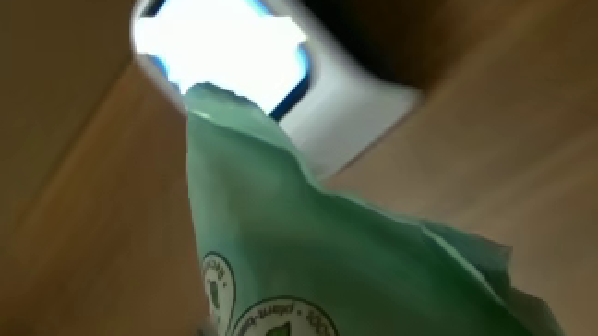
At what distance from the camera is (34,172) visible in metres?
0.567

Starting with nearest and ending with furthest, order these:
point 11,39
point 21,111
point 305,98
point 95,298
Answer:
1. point 305,98
2. point 11,39
3. point 21,111
4. point 95,298

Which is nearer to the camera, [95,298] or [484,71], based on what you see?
[484,71]

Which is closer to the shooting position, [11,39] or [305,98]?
[305,98]

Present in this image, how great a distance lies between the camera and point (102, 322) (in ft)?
1.851

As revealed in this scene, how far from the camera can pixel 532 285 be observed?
11.55 inches

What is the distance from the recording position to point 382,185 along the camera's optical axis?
34.5cm

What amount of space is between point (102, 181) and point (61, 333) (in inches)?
7.31

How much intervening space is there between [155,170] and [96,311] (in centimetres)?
17.2

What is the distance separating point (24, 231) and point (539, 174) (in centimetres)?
53.2

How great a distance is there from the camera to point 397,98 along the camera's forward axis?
11.64 inches

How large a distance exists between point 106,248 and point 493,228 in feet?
1.188

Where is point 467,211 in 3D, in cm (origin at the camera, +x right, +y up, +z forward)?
(9.0, -2.3, 31.1)

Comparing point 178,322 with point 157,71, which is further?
point 178,322

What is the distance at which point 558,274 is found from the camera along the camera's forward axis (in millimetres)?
284

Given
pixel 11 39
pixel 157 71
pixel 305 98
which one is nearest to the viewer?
pixel 305 98

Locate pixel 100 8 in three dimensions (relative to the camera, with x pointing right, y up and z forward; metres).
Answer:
(-0.132, 0.107, 0.417)

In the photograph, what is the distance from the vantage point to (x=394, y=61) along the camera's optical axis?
329 millimetres

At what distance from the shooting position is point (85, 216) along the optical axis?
55.7cm

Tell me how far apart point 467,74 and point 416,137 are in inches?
1.79

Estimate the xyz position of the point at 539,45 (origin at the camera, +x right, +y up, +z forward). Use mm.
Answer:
(115, 59, 275)

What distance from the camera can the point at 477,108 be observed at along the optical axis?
0.985 feet

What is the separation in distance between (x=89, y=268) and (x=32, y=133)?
0.439 ft
